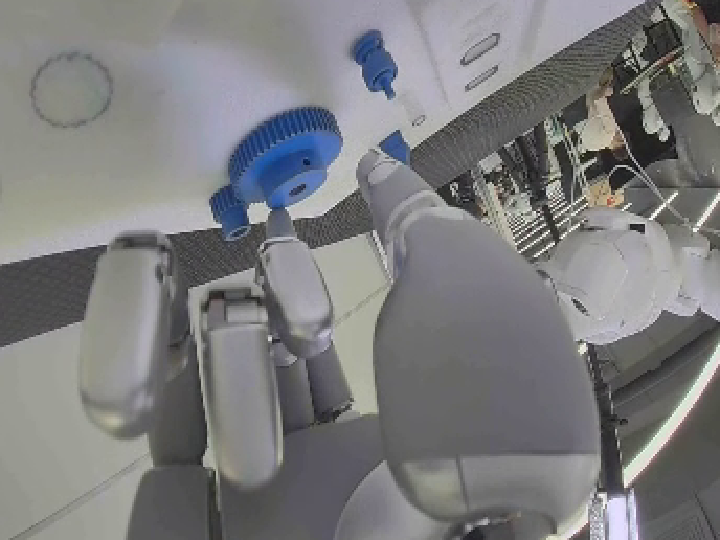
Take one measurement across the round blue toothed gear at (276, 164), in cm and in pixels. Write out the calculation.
Actual size ~ 5.4 cm
Edge pixels: (237, 191), (336, 125)
Size in the image = sqrt((336 - 237)**2 + (191 - 125)**2) = 119 px
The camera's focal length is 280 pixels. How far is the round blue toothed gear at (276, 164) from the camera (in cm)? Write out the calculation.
Depth = focal length * actual size / size in the image = 280 * 5.4 / 119 = 12.7 cm
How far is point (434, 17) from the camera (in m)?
0.097
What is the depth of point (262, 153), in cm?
11.3
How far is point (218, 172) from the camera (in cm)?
12.5
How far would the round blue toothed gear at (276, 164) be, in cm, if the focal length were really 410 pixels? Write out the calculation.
Depth = focal length * actual size / size in the image = 410 * 5.4 / 119 = 18.6 cm
